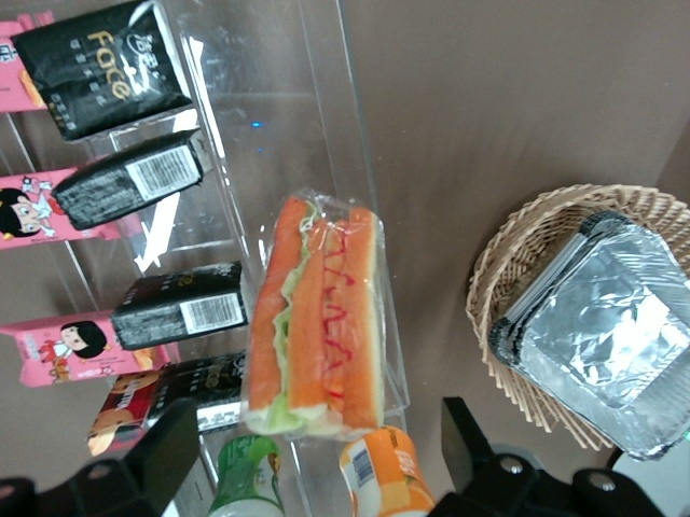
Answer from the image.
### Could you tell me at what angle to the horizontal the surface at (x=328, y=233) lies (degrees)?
Approx. 64°.

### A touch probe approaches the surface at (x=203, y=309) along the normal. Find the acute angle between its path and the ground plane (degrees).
Approx. 88°.

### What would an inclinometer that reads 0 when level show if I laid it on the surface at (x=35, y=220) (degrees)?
Approx. 2°.

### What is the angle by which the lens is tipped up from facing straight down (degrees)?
Approx. 21°.

